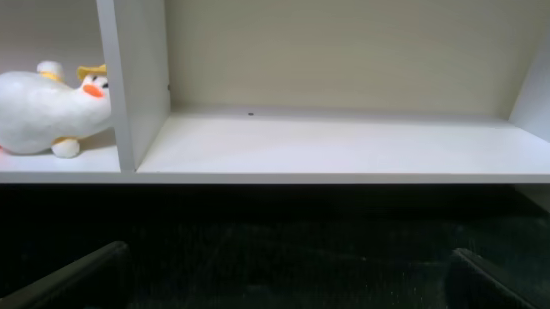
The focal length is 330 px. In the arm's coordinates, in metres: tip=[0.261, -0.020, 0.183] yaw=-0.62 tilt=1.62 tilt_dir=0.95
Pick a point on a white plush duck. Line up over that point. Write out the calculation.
White plush duck: pixel (41, 113)
Where the gripper would land: below the image
Offset right in the image ≈ -0.225 m
Offset up in the image ≈ 0.196 m
Image right, in the arm's axes = (cos(yaw), sin(yaw)) = (cos(-0.62), sin(-0.62)) = (0.814, -0.581)
Image up, in the arm's axes = (-sin(yaw), cos(yaw)) = (0.581, 0.814)
Move = offset right × image right + offset up × image up = -0.225 × (0.814, -0.581) + 0.196 × (0.581, 0.814) = (-0.069, 0.290) m
New position = tip + move = (0.261, -0.020) + (-0.069, 0.290) = (0.192, 0.270) m
Length of the move = √((-0.069)² + 0.290²) = 0.298 m
Already lined up (within 0.02 m)? 0.298 ≥ 0.02, so no
